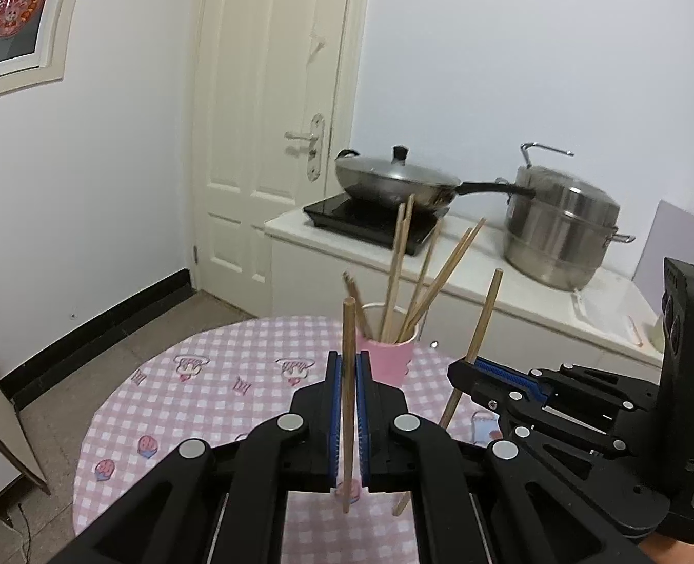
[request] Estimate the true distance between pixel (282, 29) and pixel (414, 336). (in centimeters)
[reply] Estimated: 121.5 cm.
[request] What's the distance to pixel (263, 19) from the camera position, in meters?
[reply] Somewhere near 0.919 m.
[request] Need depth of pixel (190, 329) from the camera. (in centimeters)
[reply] It's 143.3 cm away.
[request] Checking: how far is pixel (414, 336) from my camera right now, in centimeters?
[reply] It's roughly 33.9 cm from the lens.
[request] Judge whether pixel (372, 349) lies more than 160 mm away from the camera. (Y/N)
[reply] Y
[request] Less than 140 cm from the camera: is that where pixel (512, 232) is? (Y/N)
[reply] Y
